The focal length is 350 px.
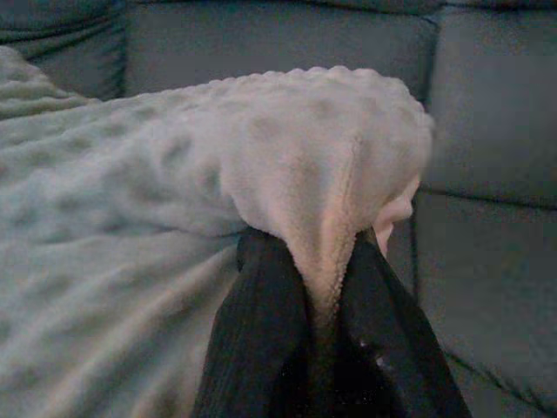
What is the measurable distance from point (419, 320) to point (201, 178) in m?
0.061

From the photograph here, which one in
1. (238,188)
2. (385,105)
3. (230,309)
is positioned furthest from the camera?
(385,105)

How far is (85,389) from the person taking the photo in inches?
2.88

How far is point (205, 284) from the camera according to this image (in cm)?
9.4

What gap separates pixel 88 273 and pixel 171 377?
0.132 ft

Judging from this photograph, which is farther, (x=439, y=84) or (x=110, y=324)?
(x=439, y=84)

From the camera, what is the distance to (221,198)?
91 millimetres

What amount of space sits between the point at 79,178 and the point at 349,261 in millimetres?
87

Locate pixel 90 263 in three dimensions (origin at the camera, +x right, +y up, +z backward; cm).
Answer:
(-5.4, -1.7, -10.0)

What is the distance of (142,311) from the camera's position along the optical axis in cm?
8.7

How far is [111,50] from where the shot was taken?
0.568 meters

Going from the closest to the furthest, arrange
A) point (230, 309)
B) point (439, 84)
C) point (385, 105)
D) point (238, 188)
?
point (230, 309), point (238, 188), point (385, 105), point (439, 84)

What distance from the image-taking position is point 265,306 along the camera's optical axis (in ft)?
0.200

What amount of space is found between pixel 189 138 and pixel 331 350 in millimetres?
68

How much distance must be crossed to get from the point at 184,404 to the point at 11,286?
0.198ft

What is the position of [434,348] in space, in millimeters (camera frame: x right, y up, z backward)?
(26, -24, -59)

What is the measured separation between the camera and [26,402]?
73 mm

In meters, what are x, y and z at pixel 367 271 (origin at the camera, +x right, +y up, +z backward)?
(0.016, -0.012, -0.065)

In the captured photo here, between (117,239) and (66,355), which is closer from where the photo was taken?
(66,355)

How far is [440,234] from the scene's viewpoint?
1.459 feet

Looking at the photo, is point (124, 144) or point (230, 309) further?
point (124, 144)

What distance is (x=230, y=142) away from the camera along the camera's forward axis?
0.089 m

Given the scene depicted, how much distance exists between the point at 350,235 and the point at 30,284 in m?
0.088
